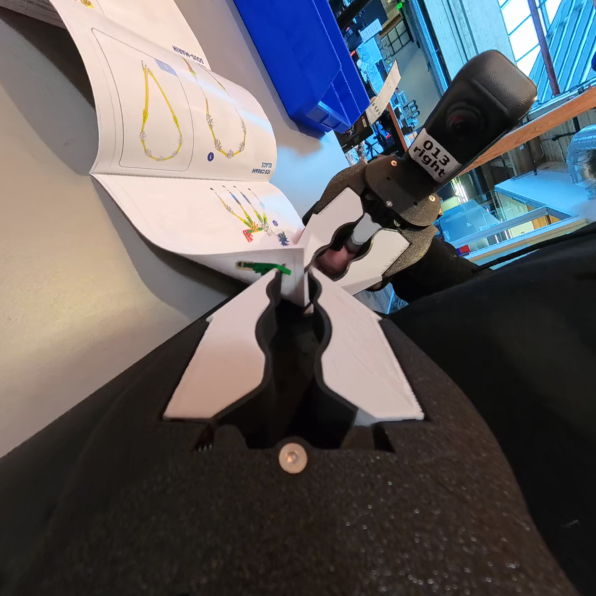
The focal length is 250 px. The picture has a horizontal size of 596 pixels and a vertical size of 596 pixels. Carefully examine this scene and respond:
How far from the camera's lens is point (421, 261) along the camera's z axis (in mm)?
348

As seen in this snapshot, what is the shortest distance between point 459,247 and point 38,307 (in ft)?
18.231

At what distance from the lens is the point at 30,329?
4.16 inches

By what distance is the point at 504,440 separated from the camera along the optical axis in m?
0.145

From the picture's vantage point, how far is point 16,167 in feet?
0.389

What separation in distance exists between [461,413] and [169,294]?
6.23 inches

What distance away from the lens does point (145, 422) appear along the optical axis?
0.062m

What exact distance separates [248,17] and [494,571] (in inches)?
23.43

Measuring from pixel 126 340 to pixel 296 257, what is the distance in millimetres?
101

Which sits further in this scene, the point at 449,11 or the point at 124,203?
the point at 449,11

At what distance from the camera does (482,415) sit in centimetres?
16.0

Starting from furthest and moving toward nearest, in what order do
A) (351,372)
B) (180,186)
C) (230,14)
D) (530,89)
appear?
(230,14), (180,186), (530,89), (351,372)

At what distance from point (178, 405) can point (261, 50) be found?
1.754ft

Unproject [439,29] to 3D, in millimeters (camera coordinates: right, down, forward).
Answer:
(2715, -5170, 4812)

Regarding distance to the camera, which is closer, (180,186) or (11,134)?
(11,134)

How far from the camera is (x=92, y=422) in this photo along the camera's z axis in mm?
101

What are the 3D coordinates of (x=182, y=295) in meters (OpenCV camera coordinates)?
(-0.076, -0.002, 0.165)

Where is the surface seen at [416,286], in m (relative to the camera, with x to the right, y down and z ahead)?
(0.178, -0.018, 0.374)

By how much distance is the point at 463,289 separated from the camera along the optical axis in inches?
9.98

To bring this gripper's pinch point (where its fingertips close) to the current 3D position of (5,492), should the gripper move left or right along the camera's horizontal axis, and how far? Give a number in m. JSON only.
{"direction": "left", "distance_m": 0.092}

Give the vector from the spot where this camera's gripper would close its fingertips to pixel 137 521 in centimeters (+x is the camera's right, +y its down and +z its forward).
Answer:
(-2.8, 5.4, -10.9)

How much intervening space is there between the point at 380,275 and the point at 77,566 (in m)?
0.181

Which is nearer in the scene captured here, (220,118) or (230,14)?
(220,118)

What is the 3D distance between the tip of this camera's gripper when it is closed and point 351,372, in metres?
0.087

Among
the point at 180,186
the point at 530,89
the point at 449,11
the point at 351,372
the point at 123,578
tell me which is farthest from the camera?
the point at 449,11

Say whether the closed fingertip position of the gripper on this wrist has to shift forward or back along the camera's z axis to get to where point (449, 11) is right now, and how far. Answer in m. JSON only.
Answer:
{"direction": "forward", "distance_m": 4.517}

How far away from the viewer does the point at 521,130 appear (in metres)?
2.940
